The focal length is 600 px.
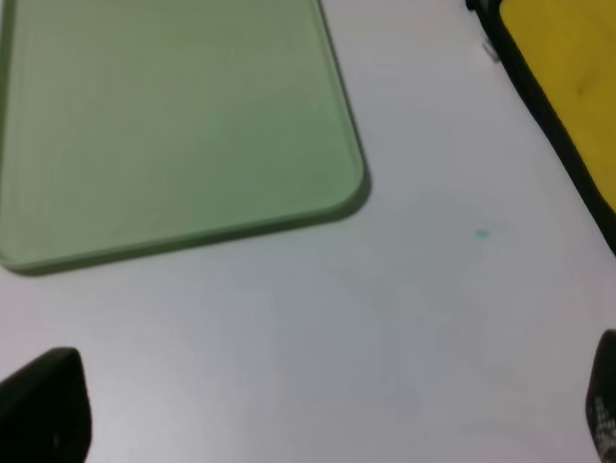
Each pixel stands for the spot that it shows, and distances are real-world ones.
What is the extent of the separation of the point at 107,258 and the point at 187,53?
191 mm

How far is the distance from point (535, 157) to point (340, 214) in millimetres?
148

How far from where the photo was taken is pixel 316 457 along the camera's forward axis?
1.144 ft

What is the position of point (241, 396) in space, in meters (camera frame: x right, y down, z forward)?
(-0.041, 0.100, 0.368)

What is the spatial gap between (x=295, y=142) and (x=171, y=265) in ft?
0.426

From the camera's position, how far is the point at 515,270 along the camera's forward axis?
39.8cm

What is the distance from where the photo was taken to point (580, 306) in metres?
0.383

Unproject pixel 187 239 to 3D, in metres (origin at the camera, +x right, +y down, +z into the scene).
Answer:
(-0.083, 0.006, 0.417)

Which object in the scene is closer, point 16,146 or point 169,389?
point 169,389

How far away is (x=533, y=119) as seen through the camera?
458 millimetres

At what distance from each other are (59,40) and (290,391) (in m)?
0.359

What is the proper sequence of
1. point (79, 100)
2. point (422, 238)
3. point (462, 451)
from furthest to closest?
point (79, 100)
point (422, 238)
point (462, 451)

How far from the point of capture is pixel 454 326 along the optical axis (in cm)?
38.2

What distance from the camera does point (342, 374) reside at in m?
0.371

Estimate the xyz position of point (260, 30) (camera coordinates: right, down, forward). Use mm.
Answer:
(-40, -169, 516)

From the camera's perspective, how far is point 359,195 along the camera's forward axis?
43.2cm

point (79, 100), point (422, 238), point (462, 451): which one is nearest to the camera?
point (462, 451)

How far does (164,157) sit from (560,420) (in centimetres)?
32.0

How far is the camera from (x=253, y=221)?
1.353ft

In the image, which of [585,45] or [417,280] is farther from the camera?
[585,45]

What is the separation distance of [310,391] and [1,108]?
0.333 metres

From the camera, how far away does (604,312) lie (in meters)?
0.381

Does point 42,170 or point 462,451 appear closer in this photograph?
point 462,451
